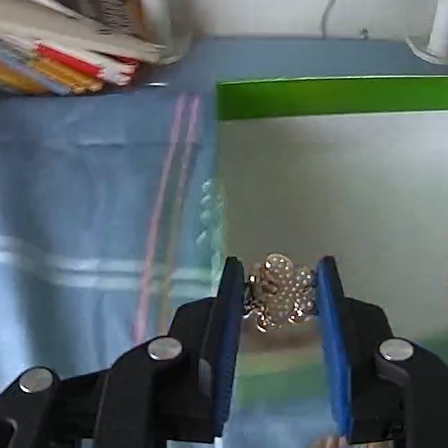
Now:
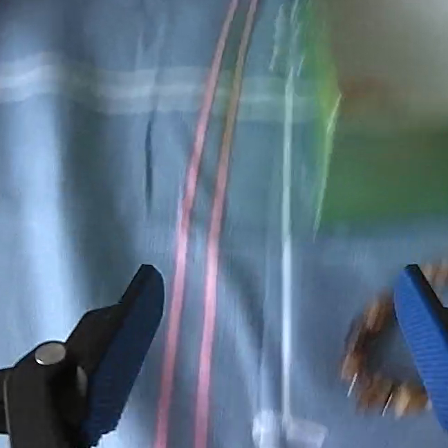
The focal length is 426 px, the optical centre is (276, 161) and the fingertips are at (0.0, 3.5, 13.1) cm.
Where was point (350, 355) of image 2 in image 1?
out of view
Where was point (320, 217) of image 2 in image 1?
[242, 402]
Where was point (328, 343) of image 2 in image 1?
out of view
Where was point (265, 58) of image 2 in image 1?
[194, 235]
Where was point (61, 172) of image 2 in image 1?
[26, 347]
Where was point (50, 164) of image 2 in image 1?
[15, 338]
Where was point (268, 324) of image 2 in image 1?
out of view
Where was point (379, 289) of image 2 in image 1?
out of view
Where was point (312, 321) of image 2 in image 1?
out of view
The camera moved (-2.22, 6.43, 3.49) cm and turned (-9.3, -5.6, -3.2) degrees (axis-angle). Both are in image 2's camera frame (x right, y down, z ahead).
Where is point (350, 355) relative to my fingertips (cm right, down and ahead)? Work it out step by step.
In image 1: out of view, so can't triangulate
Depth by eye: about 14.7 cm
Right of the camera: about 2.8 cm
Down from the camera: about 7.3 cm
Offset = (right, down, depth) - fingertips = (2.8, 7.3, 14.7) - (0.0, 3.5, 13.1) = (2.8, 3.8, 1.6) cm
Would the fingertips close on that exact spot? no
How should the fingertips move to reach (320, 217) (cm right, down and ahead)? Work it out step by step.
In image 1: (242, 402)
Lens distortion: too large to triangulate
Depth by eye: about 17.4 cm
Right of the camera = (x - centre x) * depth / focal length = (320 - 276) * 17.4 / 426 = 1.8 cm
Down from the camera = (y - centre y) * depth / focal length = (217 - 161) * 17.4 / 426 = 2.3 cm
Offset = (right, down, depth) - fingertips = (1.8, 2.3, 17.4) - (0.0, 3.5, 13.1) = (1.8, -1.2, 4.3) cm
Would the fingertips close on that exact spot? no
